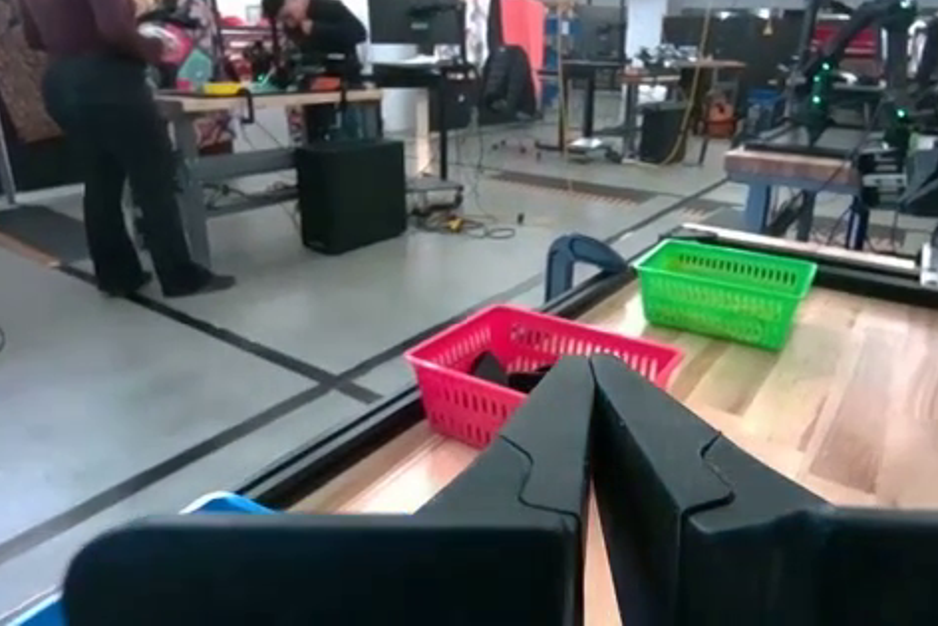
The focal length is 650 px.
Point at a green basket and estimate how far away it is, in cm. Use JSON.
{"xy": [722, 291], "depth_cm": 56.2}
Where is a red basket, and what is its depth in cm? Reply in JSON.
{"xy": [523, 336], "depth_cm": 48.3}
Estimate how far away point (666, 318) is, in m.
0.599
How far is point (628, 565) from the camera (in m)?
0.079
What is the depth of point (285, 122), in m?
4.088
